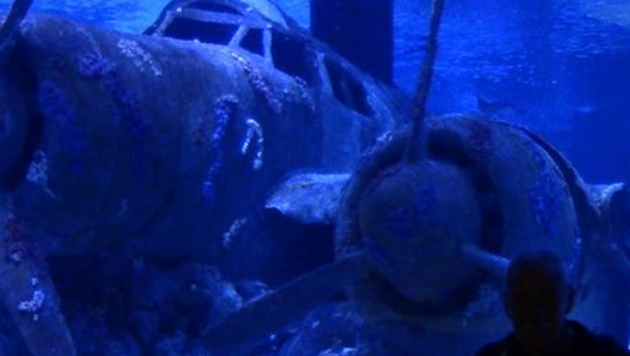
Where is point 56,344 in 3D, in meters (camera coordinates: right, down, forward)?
(-1.75, 1.12, 6.70)

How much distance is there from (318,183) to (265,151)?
2.00 ft

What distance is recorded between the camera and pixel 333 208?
29.6 ft

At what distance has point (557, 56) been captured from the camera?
77.6 feet

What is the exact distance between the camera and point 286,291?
7612 millimetres

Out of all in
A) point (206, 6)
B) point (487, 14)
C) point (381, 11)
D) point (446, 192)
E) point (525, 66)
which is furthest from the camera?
point (525, 66)

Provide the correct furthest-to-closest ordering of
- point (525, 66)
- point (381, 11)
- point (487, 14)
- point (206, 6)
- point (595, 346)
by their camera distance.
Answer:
point (525, 66) → point (487, 14) → point (381, 11) → point (206, 6) → point (595, 346)

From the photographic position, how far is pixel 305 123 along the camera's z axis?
33.2ft

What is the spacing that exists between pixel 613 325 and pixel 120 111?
4.96m

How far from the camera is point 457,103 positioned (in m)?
34.1

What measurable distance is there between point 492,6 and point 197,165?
11.9 m

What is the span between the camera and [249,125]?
9124 mm

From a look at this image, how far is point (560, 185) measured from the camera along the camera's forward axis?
302 inches

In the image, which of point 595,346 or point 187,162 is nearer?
point 595,346

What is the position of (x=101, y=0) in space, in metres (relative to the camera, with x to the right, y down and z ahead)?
(-4.79, -3.99, 22.00)

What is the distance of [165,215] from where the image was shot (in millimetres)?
8356

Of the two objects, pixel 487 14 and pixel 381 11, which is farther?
pixel 487 14

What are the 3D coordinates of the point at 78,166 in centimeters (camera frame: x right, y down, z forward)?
(-175, -8, 725)

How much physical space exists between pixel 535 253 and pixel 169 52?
21.3ft

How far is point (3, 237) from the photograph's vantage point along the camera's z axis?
23.2ft

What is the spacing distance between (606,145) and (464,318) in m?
21.4

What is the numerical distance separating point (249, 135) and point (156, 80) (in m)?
1.29

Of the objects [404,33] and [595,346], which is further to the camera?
[404,33]
